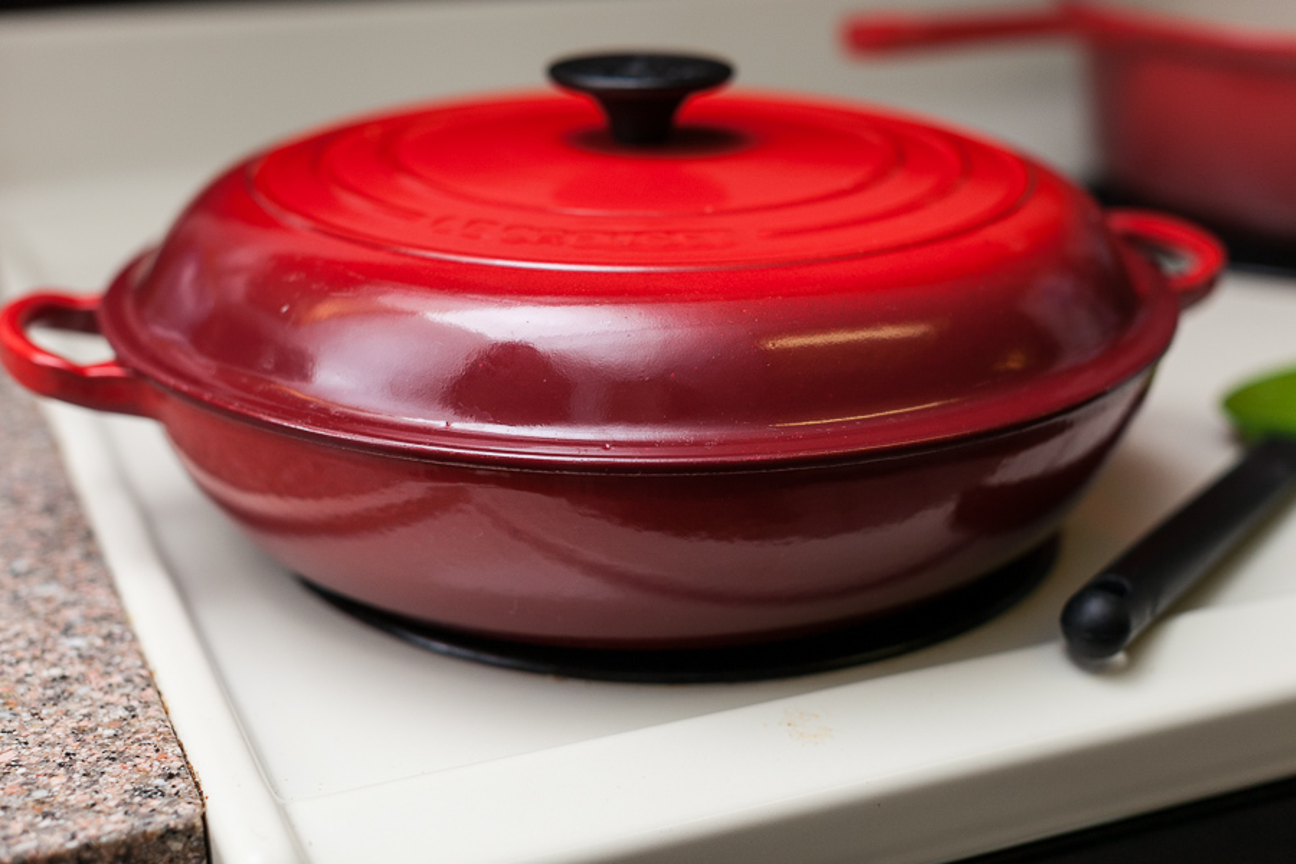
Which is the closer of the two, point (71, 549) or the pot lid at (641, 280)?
pot lid at (641, 280)
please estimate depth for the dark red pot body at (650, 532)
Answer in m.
0.509
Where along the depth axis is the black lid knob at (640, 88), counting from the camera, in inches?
22.7
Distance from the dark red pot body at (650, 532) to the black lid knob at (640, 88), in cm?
14.4
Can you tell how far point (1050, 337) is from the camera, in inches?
21.2
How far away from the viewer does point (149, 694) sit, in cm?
53.7
